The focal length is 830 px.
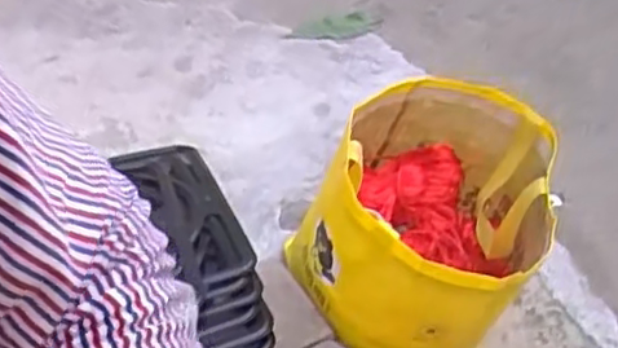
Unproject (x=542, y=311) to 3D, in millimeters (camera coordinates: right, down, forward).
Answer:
(295, 173, 1043)

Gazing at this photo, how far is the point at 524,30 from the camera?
49.54 inches

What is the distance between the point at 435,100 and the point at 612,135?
44.3 cm

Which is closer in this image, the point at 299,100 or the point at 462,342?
the point at 462,342

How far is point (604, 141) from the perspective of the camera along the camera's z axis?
1.246m

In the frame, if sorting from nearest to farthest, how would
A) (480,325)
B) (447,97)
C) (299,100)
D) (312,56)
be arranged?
(480,325) < (447,97) < (299,100) < (312,56)

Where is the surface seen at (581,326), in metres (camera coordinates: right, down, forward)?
(0.342, 0.192, 1.037)

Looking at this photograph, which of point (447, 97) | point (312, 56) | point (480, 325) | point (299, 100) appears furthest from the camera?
point (312, 56)

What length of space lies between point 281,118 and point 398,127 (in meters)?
0.296

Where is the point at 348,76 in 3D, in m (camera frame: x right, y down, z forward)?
(0.062, -0.152, 1.306)

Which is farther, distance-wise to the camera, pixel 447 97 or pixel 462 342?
pixel 447 97

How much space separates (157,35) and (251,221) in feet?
1.471

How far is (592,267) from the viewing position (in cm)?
107.7

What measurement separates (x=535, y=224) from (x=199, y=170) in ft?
1.474

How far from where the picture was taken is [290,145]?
1.192 metres

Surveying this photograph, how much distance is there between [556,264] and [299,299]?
1.225 feet

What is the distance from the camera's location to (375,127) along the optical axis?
908 millimetres

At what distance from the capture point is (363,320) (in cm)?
83.3

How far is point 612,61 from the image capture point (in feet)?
3.973

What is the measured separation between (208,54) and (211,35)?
0.034m

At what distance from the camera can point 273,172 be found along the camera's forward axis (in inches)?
45.07

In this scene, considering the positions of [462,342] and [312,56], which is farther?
[312,56]

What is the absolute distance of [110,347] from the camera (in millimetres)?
273
